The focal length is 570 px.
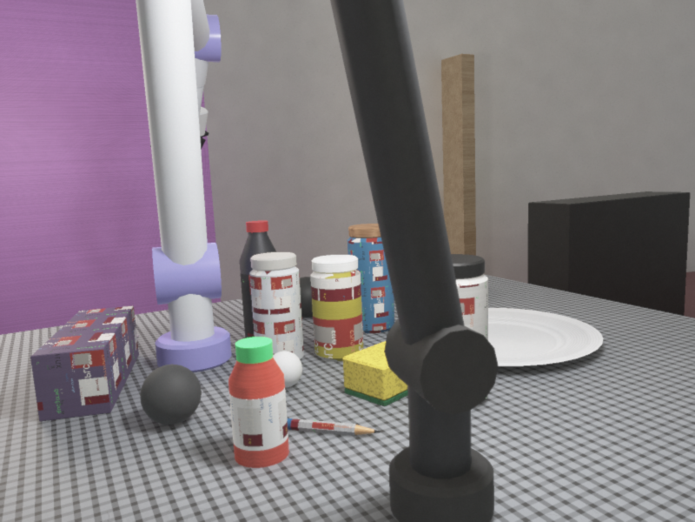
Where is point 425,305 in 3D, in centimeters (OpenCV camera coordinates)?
(4.8, 2.7, 35.0)

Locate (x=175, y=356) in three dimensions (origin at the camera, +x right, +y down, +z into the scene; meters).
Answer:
(-0.207, 0.114, 0.687)

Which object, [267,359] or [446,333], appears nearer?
[446,333]

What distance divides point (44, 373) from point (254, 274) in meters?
0.243

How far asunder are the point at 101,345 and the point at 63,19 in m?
1.473

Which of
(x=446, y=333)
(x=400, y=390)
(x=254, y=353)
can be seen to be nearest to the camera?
(x=446, y=333)

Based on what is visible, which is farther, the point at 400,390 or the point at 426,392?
the point at 400,390

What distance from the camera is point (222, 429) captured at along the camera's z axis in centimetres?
53.7

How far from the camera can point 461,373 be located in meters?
0.352

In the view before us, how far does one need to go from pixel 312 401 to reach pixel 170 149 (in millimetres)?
312

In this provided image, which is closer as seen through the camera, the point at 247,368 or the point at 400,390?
the point at 247,368

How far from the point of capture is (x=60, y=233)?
1.743 meters

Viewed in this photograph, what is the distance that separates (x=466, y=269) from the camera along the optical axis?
53.3 centimetres

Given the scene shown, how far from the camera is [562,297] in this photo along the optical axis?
0.980m

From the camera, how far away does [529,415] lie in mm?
536

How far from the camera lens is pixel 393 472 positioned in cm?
38.5

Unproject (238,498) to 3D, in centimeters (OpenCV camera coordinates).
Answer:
(-8.0, 17.5, 42.1)

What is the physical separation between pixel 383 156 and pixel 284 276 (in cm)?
36.9

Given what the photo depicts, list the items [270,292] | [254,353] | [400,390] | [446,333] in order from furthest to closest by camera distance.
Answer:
[270,292] > [400,390] > [254,353] > [446,333]

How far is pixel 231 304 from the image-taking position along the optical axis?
41.07 inches

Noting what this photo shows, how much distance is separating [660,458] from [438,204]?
28.9cm

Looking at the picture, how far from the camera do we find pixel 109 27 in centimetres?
173.7

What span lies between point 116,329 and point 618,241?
8.203ft
